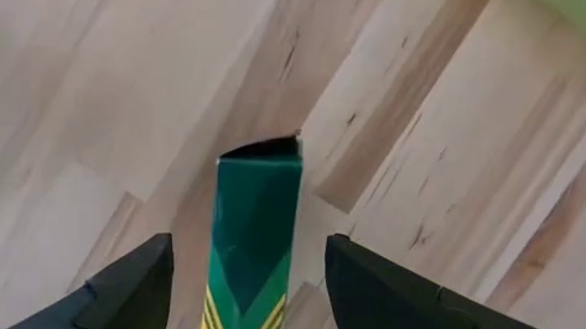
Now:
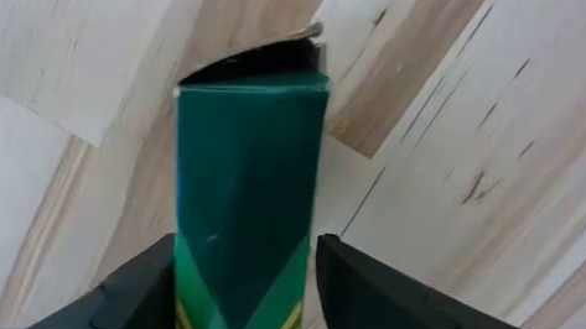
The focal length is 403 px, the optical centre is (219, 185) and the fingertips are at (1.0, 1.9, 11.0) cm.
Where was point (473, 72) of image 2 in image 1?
[412, 156]
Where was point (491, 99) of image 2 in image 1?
[424, 174]
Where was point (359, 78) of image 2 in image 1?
[338, 158]
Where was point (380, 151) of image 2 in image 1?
[354, 209]
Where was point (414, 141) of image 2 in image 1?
[376, 202]
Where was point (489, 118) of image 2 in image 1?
[425, 187]
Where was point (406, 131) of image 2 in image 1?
[371, 195]
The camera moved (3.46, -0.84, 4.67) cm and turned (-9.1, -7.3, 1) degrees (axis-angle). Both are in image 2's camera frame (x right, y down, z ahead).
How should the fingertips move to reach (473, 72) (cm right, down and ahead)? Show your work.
Same point in image 1: (412, 156)
Lens distortion: small, but the parallax is too slight for a reliable depth
Estimated depth ≈ 13.3 cm
Right of the camera = (x − centre x) × depth ÷ focal length = (473 − 219) × 13.3 ÷ 403 = 8.4 cm
Down from the camera = (y − centre y) × depth ÷ focal length = (72 − 185) × 13.3 ÷ 403 = -3.7 cm
From the fingertips = (right, down, depth) − fingertips = (8.4, -3.7, 13.3) − (1.0, 1.9, 11.0) = (7.4, -5.6, 2.3) cm
Between the fingers? no
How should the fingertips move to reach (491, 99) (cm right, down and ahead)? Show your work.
Same point in image 1: (424, 174)
Lens distortion: small
With the camera's turn undone = (424, 174) rotated by (9.1, 7.3, -1) degrees = (498, 101)
Shift in x = 498 − 491 = 7 px, too small to triangulate
Estimated depth ≈ 13.5 cm
Right of the camera = (x − centre x) × depth ÷ focal length = (491 − 219) × 13.5 ÷ 403 = 9.1 cm
Down from the camera = (y − centre y) × depth ÷ focal length = (99 − 185) × 13.5 ÷ 403 = -2.9 cm
From the fingertips = (right, down, depth) − fingertips = (9.1, -2.9, 13.5) − (1.0, 1.9, 11.0) = (8.1, -4.8, 2.5) cm
Between the fingers? no
